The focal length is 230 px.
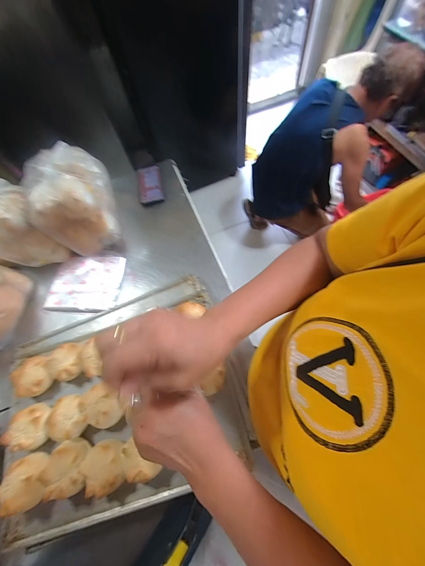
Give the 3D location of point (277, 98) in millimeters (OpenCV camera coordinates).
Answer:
(557, -1588, 1965)

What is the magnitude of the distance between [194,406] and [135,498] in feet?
1.08

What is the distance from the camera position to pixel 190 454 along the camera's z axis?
0.21 m

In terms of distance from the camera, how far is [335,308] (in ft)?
0.70

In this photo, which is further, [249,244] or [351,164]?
[249,244]

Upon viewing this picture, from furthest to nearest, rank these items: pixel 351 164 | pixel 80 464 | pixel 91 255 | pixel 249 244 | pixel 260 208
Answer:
pixel 249 244, pixel 260 208, pixel 351 164, pixel 91 255, pixel 80 464

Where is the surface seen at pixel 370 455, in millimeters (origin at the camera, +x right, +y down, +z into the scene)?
(108, 118, 157)

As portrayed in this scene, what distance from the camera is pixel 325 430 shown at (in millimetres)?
188

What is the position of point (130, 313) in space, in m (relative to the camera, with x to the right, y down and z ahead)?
(-0.197, 0.074, 0.552)

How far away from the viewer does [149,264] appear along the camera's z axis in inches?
24.85

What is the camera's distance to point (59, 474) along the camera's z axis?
38.3 cm

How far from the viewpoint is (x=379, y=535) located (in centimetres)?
14.3

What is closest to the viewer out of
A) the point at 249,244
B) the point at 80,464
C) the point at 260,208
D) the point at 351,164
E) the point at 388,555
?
the point at 388,555

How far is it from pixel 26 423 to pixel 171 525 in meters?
0.33

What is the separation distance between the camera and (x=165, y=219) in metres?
0.69

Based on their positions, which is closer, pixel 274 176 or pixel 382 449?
pixel 382 449

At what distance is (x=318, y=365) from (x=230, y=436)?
30.7 centimetres

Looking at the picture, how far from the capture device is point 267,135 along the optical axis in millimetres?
2389

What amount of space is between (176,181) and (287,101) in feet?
6.47

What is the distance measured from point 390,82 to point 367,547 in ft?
4.08

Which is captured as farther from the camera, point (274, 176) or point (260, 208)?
point (260, 208)

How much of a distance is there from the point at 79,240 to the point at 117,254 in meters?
0.10

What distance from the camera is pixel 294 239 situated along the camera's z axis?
4.701ft
